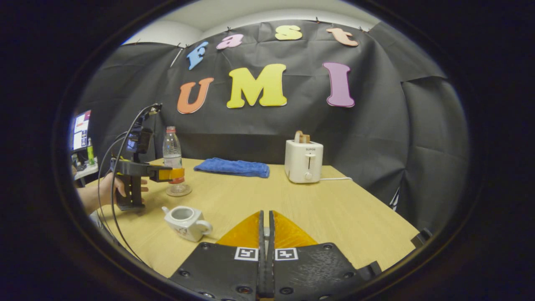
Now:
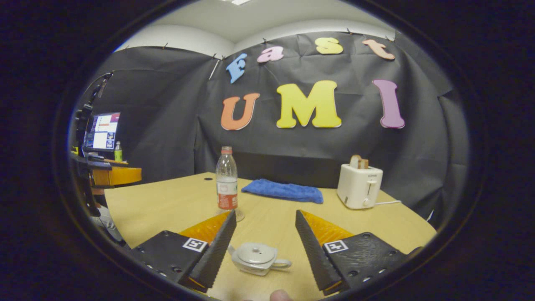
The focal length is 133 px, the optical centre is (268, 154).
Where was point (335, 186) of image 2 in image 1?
[283, 162]
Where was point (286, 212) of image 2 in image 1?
[230, 186]
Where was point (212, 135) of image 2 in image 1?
[170, 120]
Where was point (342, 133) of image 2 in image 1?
[288, 111]
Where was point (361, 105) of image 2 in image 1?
[309, 85]
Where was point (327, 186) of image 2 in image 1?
[277, 162]
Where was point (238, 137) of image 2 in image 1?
[192, 120]
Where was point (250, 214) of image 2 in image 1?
[196, 188]
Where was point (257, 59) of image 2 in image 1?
[217, 46]
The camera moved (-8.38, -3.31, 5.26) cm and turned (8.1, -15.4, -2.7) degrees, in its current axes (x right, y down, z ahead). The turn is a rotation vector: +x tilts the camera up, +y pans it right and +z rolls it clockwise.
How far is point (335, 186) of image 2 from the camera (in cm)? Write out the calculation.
In image 1: (283, 162)
Lens distortion: too large to triangulate
Estimated depth ≈ 62.3 cm
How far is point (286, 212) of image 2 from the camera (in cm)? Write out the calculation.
In image 1: (230, 186)
Lens distortion: too large to triangulate
Estimated depth ≈ 40.5 cm
